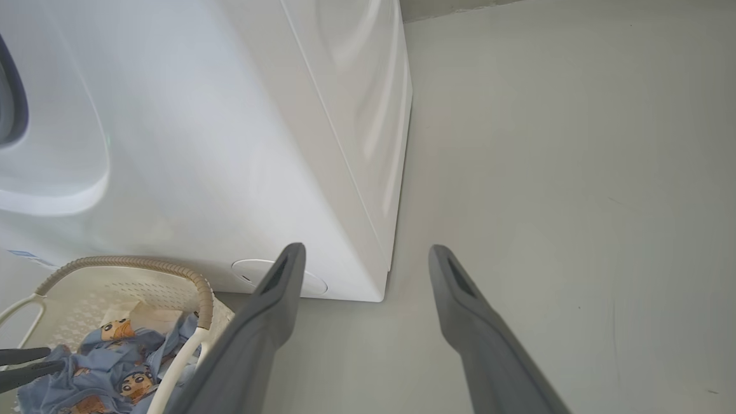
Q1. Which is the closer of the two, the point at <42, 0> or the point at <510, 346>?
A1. The point at <510, 346>

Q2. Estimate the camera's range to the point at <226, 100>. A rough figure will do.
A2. 15 centimeters

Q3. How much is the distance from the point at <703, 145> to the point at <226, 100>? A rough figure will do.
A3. 54 centimeters

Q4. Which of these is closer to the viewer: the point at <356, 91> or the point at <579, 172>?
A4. The point at <356, 91>

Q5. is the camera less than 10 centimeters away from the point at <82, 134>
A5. Nope

